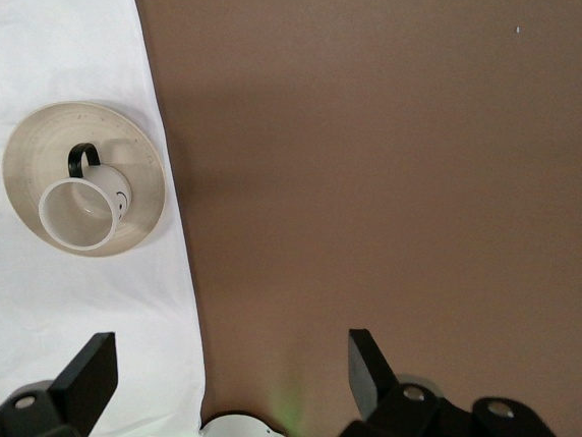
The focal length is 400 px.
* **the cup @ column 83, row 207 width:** 89 mm.
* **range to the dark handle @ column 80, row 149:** 494 mm.
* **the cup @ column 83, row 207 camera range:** 574 mm.
